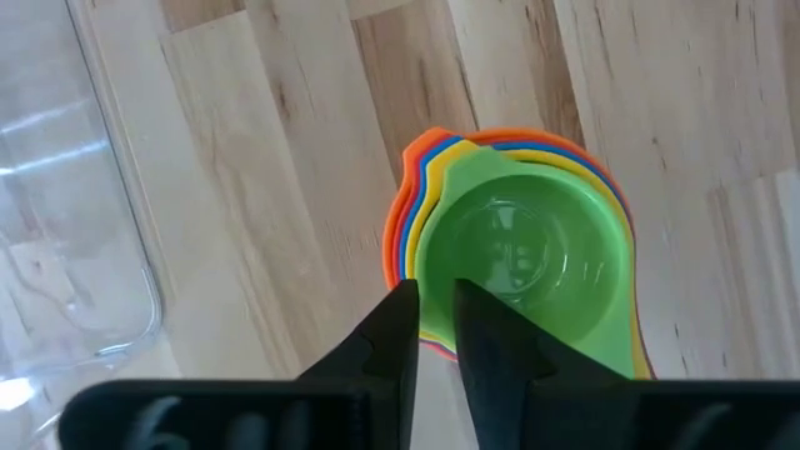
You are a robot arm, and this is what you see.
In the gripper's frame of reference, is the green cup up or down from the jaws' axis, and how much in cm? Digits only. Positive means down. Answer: -0.8
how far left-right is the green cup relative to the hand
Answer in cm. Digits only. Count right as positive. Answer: 3.0
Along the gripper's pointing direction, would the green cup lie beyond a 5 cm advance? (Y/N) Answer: N
